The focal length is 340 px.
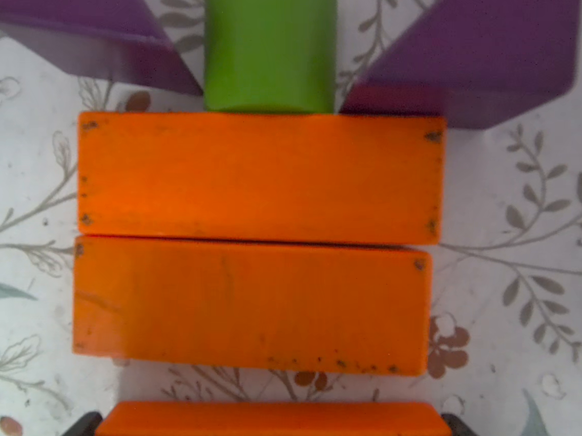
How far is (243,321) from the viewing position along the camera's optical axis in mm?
83

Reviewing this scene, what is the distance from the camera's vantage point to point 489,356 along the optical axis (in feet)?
0.323

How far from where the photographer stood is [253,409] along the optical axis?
0.092 metres

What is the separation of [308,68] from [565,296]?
91mm

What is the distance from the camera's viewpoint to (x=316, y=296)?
0.275 feet

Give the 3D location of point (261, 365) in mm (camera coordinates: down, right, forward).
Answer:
(35, -7, 83)

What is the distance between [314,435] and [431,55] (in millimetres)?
82

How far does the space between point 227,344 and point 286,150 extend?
0.047 metres

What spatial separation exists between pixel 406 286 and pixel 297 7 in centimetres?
6.6

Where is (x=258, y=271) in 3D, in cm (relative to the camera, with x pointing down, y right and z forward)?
(1.3, -0.8, 8.4)

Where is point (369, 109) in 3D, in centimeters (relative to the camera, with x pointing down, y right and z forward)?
(-2.3, 1.8, 8.3)

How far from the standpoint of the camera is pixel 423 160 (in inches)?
3.31

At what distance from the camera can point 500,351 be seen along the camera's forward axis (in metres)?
0.099

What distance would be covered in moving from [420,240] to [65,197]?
9.8 cm

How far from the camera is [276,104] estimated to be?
3.21 inches

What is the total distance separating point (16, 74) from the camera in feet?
0.320

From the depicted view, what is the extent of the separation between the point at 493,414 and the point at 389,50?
3.77 inches

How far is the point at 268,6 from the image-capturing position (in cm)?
8.1
